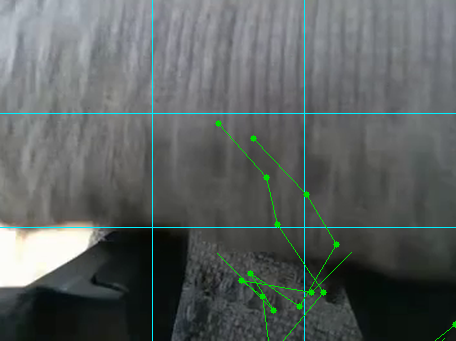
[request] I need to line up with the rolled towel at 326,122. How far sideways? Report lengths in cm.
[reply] 0.4 cm right
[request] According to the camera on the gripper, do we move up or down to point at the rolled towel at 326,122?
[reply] up
